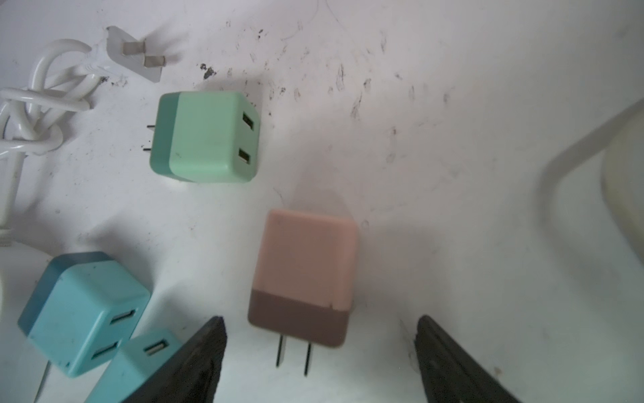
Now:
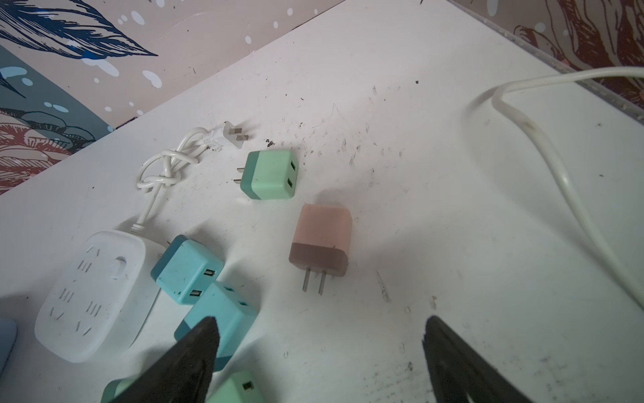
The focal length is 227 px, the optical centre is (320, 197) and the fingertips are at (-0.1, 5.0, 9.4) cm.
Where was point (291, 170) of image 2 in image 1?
[246, 129]
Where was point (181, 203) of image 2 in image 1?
[73, 182]
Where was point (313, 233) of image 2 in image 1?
[290, 274]
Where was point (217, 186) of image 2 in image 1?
[127, 154]
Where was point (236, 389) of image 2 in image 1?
out of view
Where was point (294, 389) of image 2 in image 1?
out of view
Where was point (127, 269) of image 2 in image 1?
out of view
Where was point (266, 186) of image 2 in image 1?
[198, 167]
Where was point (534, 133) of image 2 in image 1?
out of view
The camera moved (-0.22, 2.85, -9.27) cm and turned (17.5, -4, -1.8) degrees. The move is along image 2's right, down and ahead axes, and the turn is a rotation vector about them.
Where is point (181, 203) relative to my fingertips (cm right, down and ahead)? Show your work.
Match in image 1: (73, 182)
Lens distortion: small
With the camera's turn undone = (73, 182) rotated by (-17.5, 4, 1.8) degrees = (100, 244)
Disparity in x = 100 - 181 = -81 px
Pixels from centre = 100 - 320 = -220 px
Depth = (focal length * move right - pixels from centre * move ahead) / disparity = (227 * (-0.22) - (-220) * (-9.27)) / (-81) = (-49.94 - 2039.4) / (-81) = -2089.34 / (-81) = 25.8 cm
Right of the camera = (x - centre x) * depth / focal length = (181 - 320) * 25.8 / 227 = -15.8 cm
Down from the camera = (y - centre y) * depth / focal length = (203 - 197) * 25.8 / 227 = 0.7 cm
From the fingertips = (right, down, depth) - fingertips = (-15.8, 0.7, 25.8) - (-0.1, 5.0, 9.4) = (-15.7, -4.3, 16.4) cm
Between the fingers? no
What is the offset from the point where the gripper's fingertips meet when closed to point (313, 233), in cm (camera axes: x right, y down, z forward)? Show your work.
Match in image 1: (290, 274)
Lens distortion: small
With the camera's turn undone = (290, 274) rotated by (-17.5, 4, 1.8) degrees = (298, 361)
Disparity in y = 361 - 233 = 128 px
Pixels from centre = 361 - 197 = 164 px
Depth = (focal length * move down - pixels from centre * move ahead) / disparity = (227 * 2.85 - 164 * (-9.27)) / 128 = (646.95 - (-1520.28)) / 128 = 2167.23 / 128 = 16.9 cm
Right of the camera: about -0.5 cm
Down from the camera: about 2.5 cm
From the fingertips = (right, down, depth) - fingertips = (-0.5, 2.5, 16.9) - (-0.1, 5.0, 9.4) = (-0.4, -2.5, 7.5) cm
Between the fingers? no
